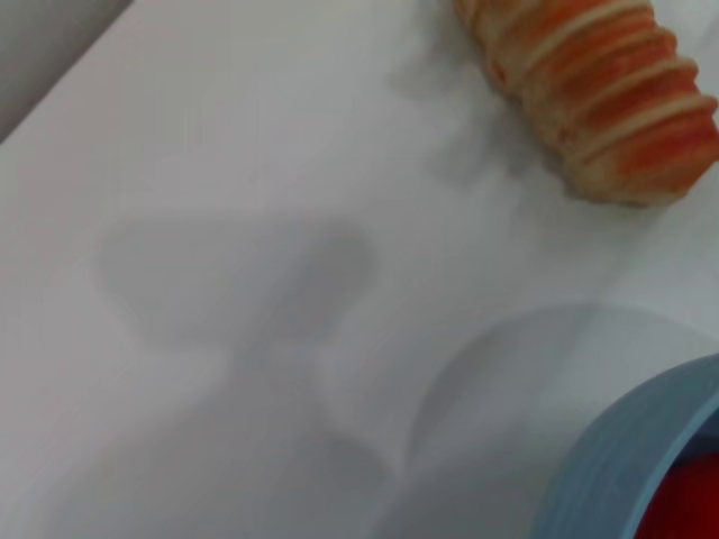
Q1. If I'm looking through this camera, how far away is pixel (83, 40)?
A1. 12.7 in.

Q2. What's the 3D distance pixel (654, 228) to pixel (686, 190)?
A2. 0.9 in.

Q3. What is the distance between the camera and pixel (654, 228)?
A3. 10.9 in.

